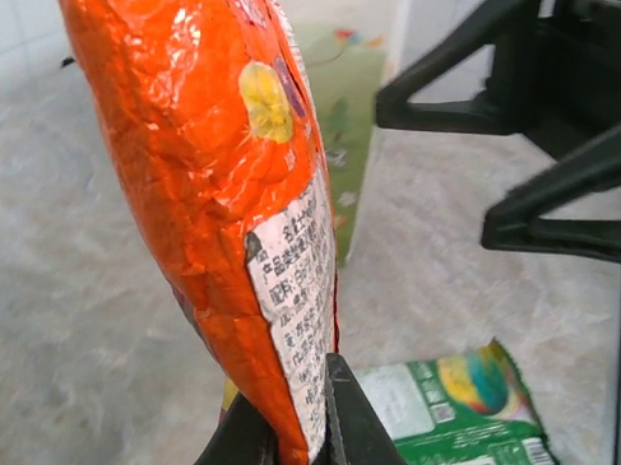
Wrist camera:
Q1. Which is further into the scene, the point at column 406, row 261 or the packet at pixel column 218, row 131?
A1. point at column 406, row 261

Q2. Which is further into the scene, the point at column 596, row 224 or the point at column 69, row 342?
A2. point at column 69, row 342

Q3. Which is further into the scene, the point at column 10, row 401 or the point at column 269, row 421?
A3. point at column 10, row 401

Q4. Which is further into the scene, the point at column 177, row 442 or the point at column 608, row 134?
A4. point at column 177, row 442

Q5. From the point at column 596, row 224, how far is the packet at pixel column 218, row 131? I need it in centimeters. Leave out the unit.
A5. 14.6

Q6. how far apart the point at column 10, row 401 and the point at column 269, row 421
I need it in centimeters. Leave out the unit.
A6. 35.1

